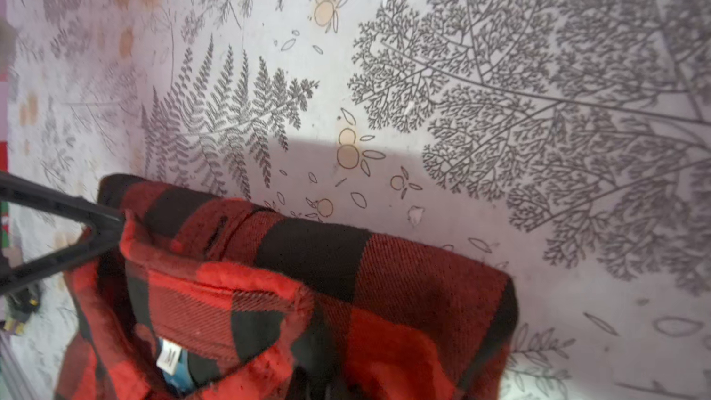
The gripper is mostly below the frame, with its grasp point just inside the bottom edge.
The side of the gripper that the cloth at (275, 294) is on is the left.
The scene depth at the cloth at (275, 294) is 10 centimetres.
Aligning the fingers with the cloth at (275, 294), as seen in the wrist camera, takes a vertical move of 2 centimetres up.
